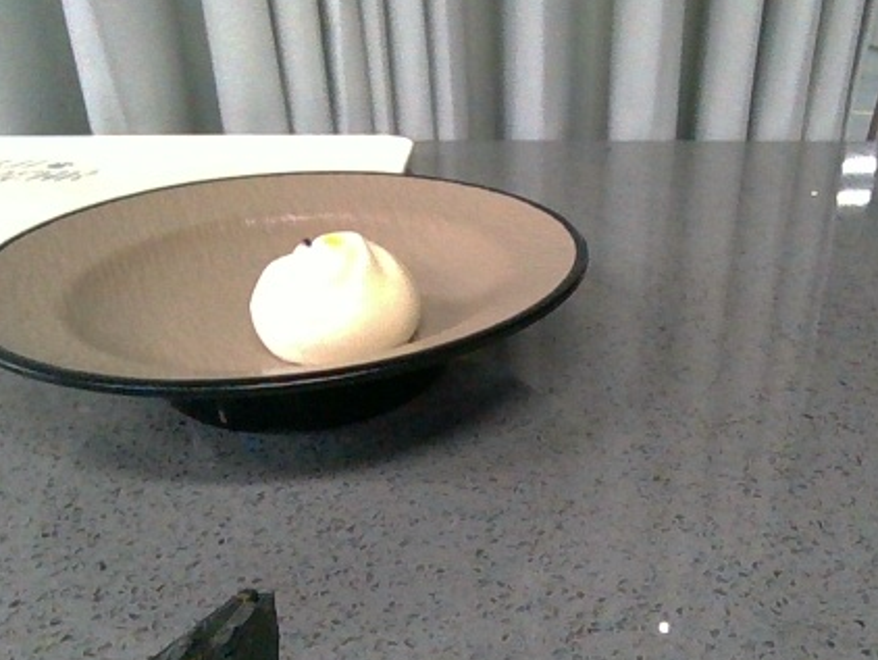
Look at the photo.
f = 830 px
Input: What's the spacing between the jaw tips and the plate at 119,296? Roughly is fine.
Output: About 30 centimeters.
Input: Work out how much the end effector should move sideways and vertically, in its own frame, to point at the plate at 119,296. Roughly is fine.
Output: Left: 17 centimeters / down: 5 centimeters.
